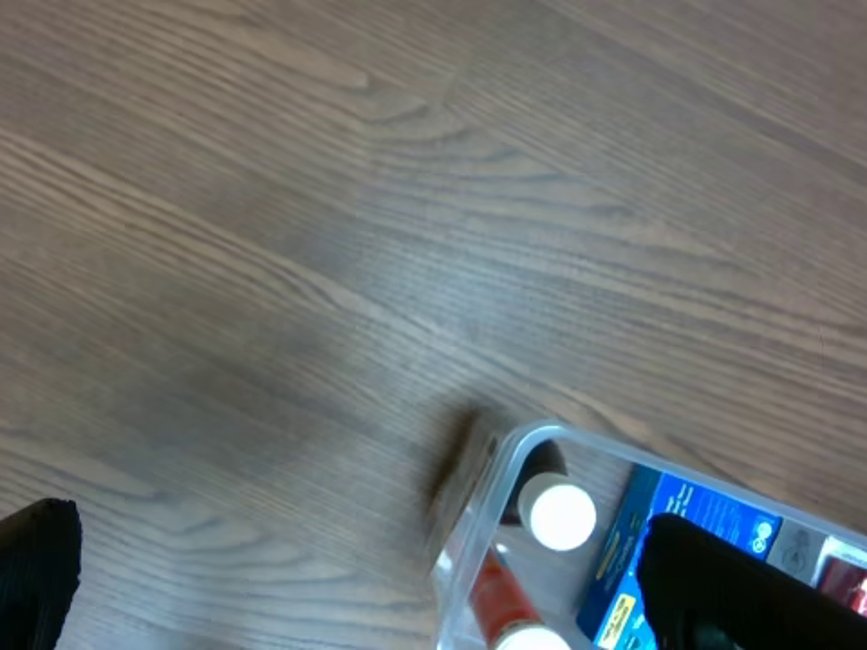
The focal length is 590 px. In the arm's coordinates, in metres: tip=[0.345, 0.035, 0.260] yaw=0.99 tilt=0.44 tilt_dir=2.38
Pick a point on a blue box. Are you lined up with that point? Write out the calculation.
Blue box: pixel (658, 493)
Going straight down, the gripper lands at: (321, 369)
Offset right in the image ≈ 0.198 m
Offset up in the image ≈ -0.071 m
Image right, in the arm's axes = (cos(yaw), sin(yaw)) = (cos(0.99), sin(0.99)) = (0.549, 0.836)
Image up, in the arm's axes = (-sin(yaw), cos(yaw)) = (-0.836, 0.549)
Move = offset right · image right + offset up · image up = 0.198 · (0.549, 0.836) + (-0.071) · (-0.836, 0.549) = (0.168, 0.127) m
Target = tip + move = (0.345, 0.035) + (0.168, 0.127) = (0.513, 0.162) m
Distance to move = √(0.168² + 0.127²) = 0.211 m
Lined up (within 0.02 m)? 0.211 ≥ 0.02, so no
